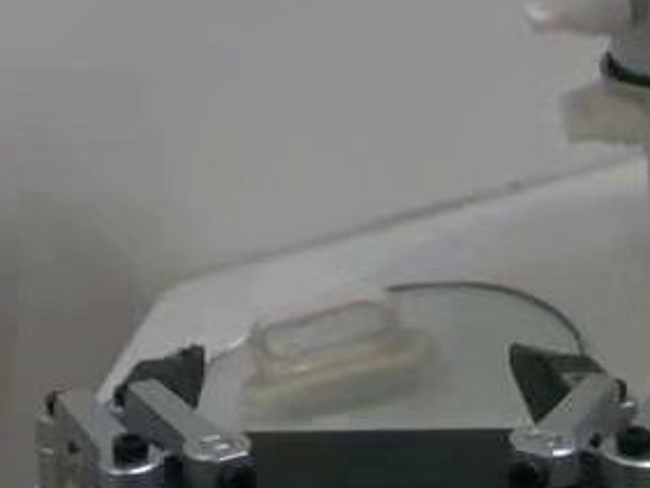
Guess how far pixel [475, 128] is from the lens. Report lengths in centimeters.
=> about 71.1 centimeters
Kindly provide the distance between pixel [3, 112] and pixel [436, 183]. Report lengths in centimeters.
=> about 43.6 centimeters
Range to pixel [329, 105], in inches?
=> about 28.2 inches
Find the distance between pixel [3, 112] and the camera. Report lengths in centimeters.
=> about 74.8 centimeters
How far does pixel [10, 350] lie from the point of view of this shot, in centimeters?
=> about 84.0 centimeters
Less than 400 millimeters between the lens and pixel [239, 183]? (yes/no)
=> no
